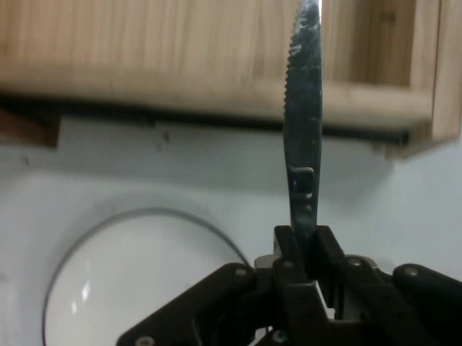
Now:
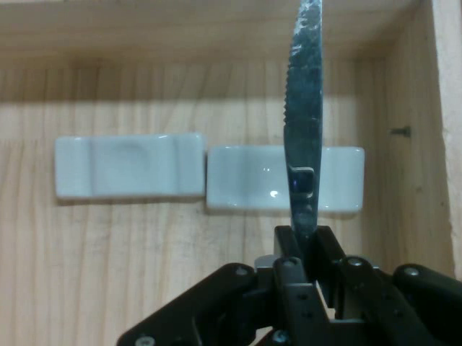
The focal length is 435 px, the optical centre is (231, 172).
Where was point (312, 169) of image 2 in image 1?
moved
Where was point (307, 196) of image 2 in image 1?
moved
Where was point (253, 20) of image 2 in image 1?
out of view
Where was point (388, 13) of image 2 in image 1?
out of view
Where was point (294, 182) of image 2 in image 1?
moved
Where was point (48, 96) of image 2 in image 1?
out of view
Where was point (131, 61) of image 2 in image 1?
out of view
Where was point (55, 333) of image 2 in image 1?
[107, 28]
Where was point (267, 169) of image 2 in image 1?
out of view
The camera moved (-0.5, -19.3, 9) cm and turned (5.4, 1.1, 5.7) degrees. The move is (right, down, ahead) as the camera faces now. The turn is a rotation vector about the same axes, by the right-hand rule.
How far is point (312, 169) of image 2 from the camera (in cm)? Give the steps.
In image 1: it moved, so can't triangulate
Depth by eye: about 17.1 cm
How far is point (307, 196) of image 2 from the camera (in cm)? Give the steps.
In image 1: it moved, so can't triangulate
Depth by eye: about 17.2 cm
